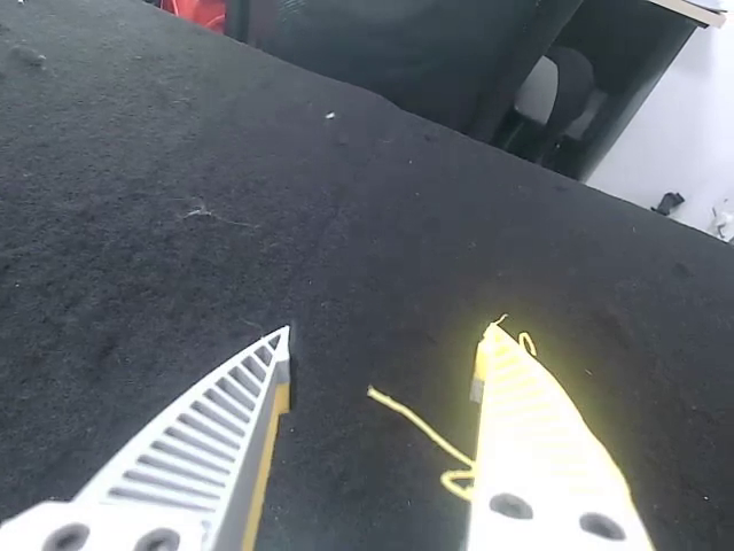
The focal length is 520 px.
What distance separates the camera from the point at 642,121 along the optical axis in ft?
5.762

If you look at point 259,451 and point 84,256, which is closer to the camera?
point 259,451

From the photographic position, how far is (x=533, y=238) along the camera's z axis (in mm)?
353

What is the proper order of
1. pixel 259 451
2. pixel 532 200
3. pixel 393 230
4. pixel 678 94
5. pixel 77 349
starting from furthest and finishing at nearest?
pixel 678 94, pixel 532 200, pixel 393 230, pixel 77 349, pixel 259 451

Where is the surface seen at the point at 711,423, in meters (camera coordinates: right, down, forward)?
(0.192, 0.082, 0.279)

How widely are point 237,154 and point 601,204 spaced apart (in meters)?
0.276

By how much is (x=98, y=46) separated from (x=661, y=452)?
43.0 cm

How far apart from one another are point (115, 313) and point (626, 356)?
0.883 ft

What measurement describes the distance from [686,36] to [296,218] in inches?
66.85

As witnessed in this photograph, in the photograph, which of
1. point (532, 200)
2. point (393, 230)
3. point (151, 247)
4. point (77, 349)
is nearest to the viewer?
point (77, 349)

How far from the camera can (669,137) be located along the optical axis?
174.3 centimetres

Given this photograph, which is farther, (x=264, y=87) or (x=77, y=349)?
(x=264, y=87)

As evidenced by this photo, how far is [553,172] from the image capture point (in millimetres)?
420

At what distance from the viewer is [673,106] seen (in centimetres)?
168.9

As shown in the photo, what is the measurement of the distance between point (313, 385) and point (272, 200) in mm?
123

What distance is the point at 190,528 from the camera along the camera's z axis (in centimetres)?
7.0

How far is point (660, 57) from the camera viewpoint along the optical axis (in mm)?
1561

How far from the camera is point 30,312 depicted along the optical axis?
0.219 metres

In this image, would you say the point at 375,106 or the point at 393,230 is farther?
the point at 375,106

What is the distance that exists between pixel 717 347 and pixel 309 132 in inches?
11.71

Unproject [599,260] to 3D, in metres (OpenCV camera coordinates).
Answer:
(0.167, -0.007, 0.356)

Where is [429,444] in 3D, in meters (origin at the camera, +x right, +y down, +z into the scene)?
(0.033, 0.076, 0.227)

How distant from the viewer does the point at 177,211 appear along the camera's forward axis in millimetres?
280
